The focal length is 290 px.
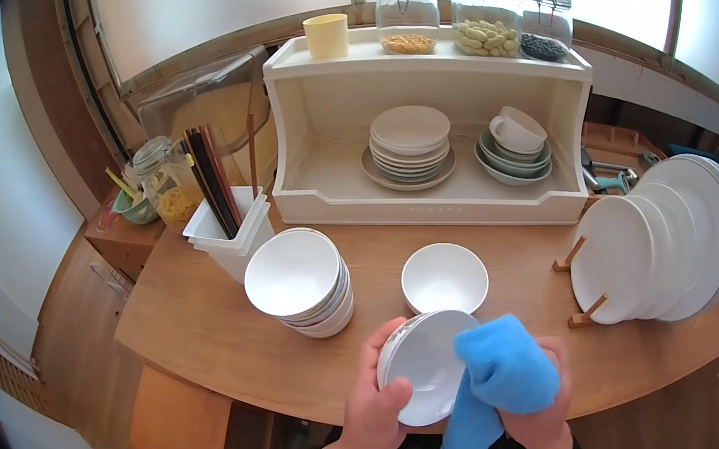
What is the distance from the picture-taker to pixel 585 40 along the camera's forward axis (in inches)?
16.02

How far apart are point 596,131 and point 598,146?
0.047 metres

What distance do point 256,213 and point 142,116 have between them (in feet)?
1.450

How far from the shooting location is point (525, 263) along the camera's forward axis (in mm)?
406

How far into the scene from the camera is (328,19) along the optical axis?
38.2 centimetres

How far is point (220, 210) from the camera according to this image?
0.391 metres

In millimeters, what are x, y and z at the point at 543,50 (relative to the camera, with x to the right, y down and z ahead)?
(302, -293, 343)

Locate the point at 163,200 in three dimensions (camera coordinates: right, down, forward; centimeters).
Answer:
(-42.6, -4.9, 51.4)

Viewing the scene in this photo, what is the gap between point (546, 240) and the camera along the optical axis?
0.430 m

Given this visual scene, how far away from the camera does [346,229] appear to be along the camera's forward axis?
0.490m

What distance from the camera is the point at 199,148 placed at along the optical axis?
36.5 centimetres

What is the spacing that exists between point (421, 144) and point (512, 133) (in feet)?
0.554

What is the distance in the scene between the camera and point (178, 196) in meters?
0.540

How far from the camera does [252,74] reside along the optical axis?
0.504 m

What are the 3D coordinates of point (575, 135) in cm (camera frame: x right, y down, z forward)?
(39.3, -16.4, 39.9)
